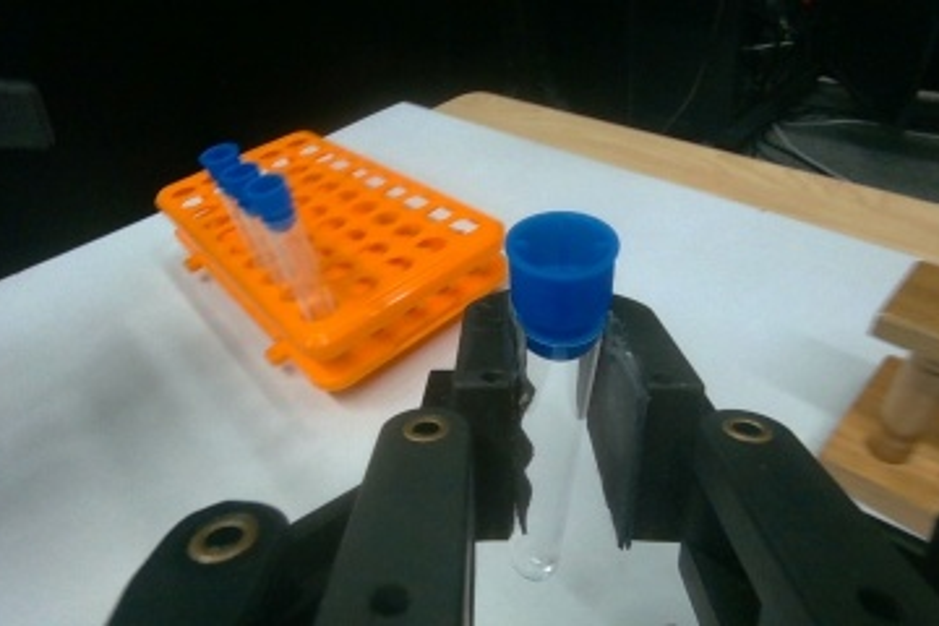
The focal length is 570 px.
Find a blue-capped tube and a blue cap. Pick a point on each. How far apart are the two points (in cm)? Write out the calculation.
Blue-capped tube: pixel (264, 191), depth ≈ 22.3 cm
Blue cap: pixel (562, 243), depth ≈ 7.0 cm
Difference across the image ≈ 10.7 cm
Depth difference = 22.3 − 7.0 = 15.3 cm
Distance = √(difference across the image² + depth difference²) = √(10.7² + 15.3²) = 18.7 cm
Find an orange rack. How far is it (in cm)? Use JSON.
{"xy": [408, 246], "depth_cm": 30.2}
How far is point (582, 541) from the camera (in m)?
0.215
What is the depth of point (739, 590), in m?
0.065
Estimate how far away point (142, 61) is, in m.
0.841
